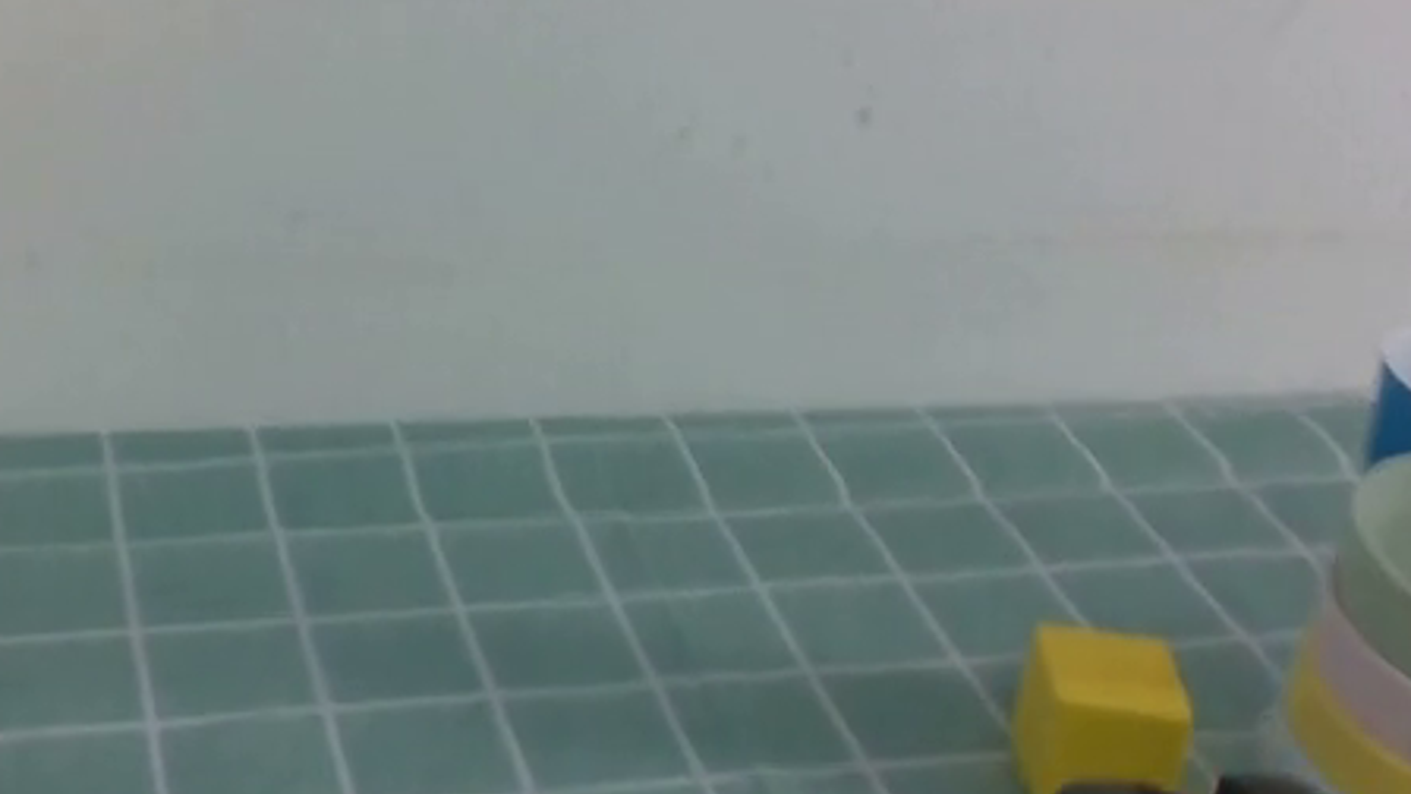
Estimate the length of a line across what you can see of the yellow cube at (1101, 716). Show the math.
Physical size ~ 5.0 cm
Edge pixels: (1012, 716), (1192, 716)
Size in the image = 1192 - 1012 = 180 px
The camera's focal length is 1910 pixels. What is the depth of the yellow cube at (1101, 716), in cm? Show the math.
Distance = focal length * physical size / size in the image = 1910 * 5.0 / 180 = 53.1 cm
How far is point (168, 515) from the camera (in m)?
0.614
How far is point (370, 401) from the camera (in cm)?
66.9
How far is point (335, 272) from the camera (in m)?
0.640
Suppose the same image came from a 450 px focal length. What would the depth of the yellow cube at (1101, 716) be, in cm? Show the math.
Distance = focal length * physical size / size in the image = 450 * 5.0 / 180 = 12.5 cm
